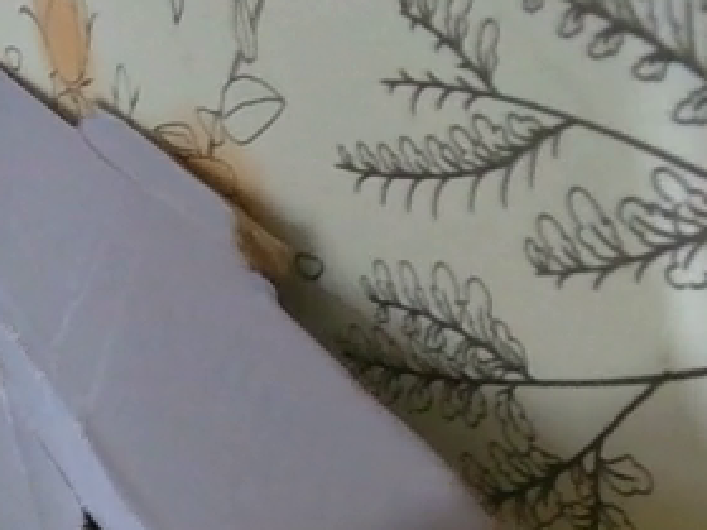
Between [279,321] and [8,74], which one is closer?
[279,321]

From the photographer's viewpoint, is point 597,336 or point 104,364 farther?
point 104,364

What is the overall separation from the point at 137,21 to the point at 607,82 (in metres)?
0.06

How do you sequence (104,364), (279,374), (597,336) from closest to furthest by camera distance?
(597,336) → (279,374) → (104,364)

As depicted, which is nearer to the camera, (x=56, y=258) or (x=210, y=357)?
(x=210, y=357)

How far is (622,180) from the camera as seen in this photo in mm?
63

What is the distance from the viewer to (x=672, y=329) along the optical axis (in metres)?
0.06

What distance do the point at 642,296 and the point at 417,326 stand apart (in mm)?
25

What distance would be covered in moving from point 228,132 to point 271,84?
0.01 m

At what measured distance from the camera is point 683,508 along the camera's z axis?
0.07 meters

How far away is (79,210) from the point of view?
123 millimetres

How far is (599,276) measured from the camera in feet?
0.22

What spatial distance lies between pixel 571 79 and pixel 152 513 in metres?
0.07

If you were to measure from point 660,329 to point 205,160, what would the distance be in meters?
0.06

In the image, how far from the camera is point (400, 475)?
0.08 metres

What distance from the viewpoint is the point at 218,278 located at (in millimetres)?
100

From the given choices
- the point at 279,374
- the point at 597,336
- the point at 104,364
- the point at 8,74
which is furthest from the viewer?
the point at 8,74

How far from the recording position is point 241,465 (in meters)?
0.09

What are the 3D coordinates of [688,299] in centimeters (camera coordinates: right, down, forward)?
(2.1, 0.2, 6.1)

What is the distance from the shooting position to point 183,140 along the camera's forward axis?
0.359ft

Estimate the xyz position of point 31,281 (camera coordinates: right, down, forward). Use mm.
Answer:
(-43, 2, 133)

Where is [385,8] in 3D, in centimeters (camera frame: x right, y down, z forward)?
(0.2, -1.9, 7.6)

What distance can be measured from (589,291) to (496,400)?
0.050 feet
